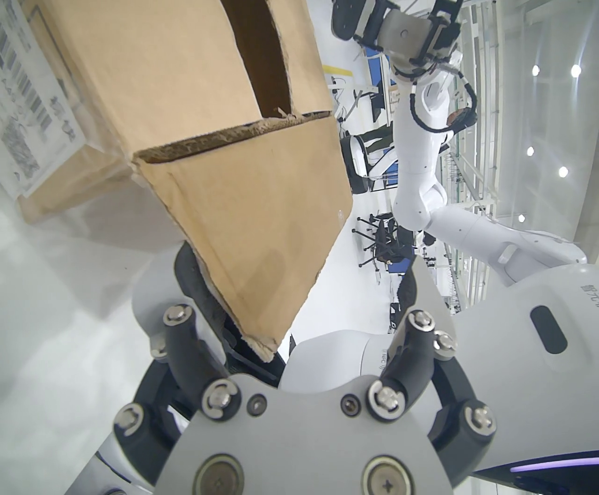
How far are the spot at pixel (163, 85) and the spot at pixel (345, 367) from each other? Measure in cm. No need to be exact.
40
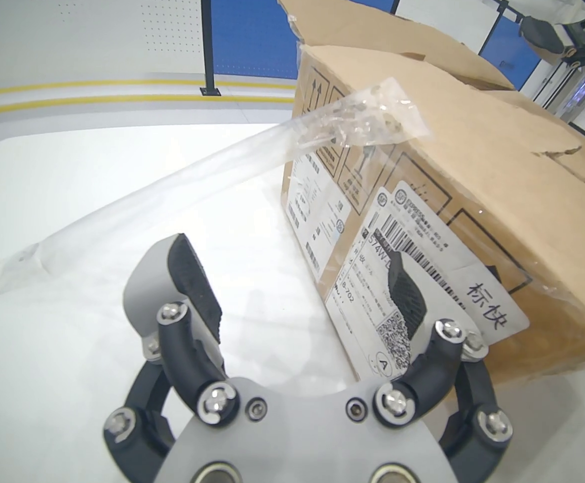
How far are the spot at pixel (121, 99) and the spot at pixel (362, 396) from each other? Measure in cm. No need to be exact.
223
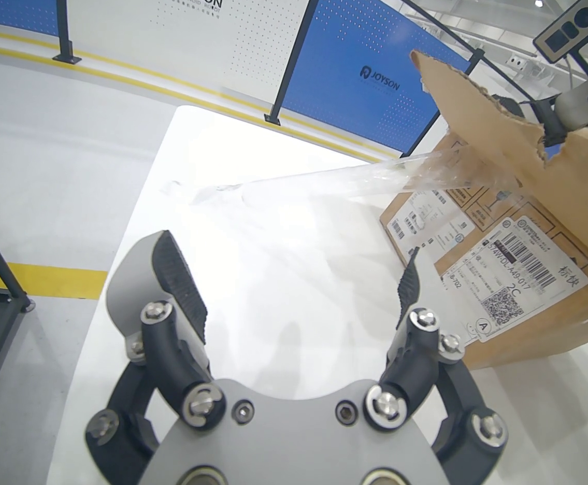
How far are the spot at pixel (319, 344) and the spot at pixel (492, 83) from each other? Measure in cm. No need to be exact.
300
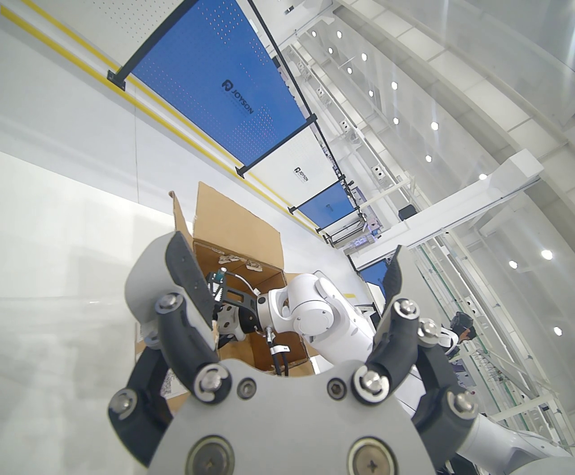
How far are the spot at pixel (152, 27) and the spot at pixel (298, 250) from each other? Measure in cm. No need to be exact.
280
